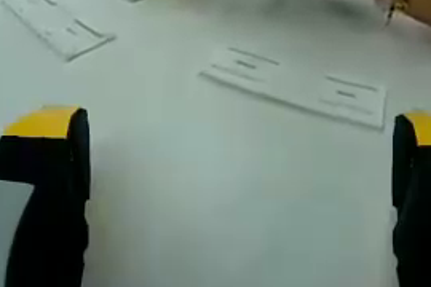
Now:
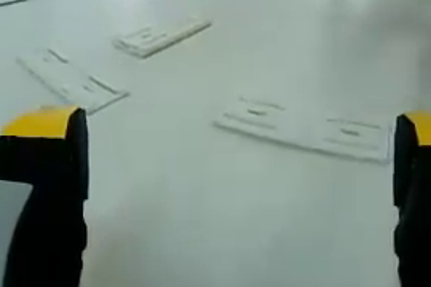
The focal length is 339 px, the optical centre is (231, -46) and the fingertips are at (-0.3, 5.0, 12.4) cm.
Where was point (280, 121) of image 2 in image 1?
[271, 76]
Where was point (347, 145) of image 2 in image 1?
[342, 107]
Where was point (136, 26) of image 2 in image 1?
out of view
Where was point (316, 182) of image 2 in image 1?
[308, 142]
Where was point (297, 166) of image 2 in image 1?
[288, 124]
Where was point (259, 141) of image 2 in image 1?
[249, 95]
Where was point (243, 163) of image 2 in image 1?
[230, 118]
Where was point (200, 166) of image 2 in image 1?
[184, 119]
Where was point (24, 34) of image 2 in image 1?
out of view
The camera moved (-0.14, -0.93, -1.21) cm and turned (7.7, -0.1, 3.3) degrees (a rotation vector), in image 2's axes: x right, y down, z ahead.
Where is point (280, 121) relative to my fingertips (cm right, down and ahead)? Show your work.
Same point in image 1: (271, 76)
Lens distortion: too large to triangulate
Depth by eye ≈ 19.1 cm
Right of the camera ≈ 3.0 cm
Down from the camera ≈ 10.4 cm
From the fingertips = (right, down, depth) − fingertips = (3.0, 10.4, 19.1) − (-0.3, 5.0, 12.4) = (3.3, 5.4, 6.7) cm
Between the fingers? no
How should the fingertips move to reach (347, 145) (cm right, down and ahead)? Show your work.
Same point in image 1: (342, 107)
Lens distortion: too large to triangulate
Depth by eye ≈ 16.4 cm
Right of the camera ≈ 6.7 cm
Down from the camera ≈ 11.0 cm
From the fingertips = (right, down, depth) − fingertips = (6.7, 11.0, 16.4) − (-0.3, 5.0, 12.4) = (7.0, 6.0, 4.0) cm
Between the fingers? no
